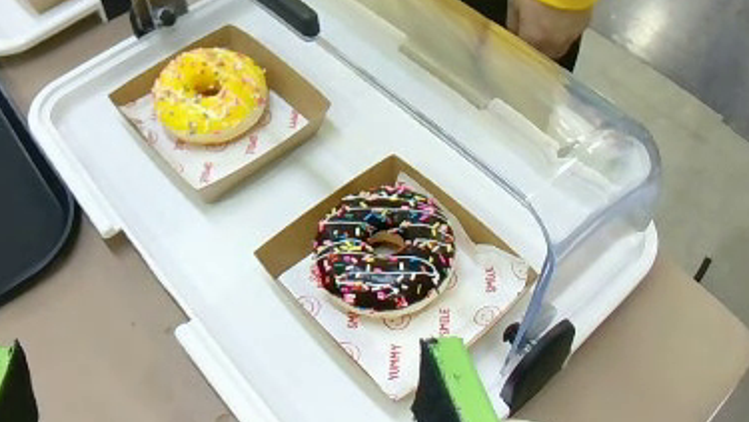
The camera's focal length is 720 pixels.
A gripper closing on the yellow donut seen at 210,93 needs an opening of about 0.093 m.
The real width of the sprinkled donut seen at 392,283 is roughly 0.091 m.
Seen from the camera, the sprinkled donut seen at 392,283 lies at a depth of 0.449 m.
